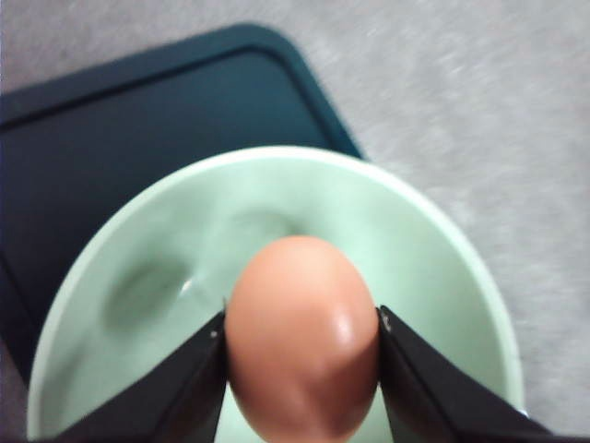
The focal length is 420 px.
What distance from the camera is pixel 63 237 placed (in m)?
0.16

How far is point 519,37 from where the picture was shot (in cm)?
27.2

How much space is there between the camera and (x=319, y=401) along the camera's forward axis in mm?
96

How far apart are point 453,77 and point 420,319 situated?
157mm

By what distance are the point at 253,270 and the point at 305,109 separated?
0.12 m

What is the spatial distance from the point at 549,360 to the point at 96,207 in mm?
224

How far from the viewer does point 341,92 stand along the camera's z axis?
220 mm

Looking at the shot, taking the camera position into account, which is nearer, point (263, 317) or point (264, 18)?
point (263, 317)

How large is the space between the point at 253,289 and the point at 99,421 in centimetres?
4.3

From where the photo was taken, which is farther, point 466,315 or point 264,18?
point 264,18

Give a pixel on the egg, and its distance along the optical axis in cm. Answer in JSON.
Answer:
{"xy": [303, 351], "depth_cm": 9.7}

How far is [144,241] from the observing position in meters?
0.12

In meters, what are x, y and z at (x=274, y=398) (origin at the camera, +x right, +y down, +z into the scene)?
(-0.008, 0.041, 0.098)

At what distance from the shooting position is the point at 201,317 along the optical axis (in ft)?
0.53

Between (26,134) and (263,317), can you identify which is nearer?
(263,317)

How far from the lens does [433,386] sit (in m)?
0.08

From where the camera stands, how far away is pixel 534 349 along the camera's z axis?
0.693 ft

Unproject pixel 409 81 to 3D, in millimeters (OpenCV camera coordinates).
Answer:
(58, -78, 236)
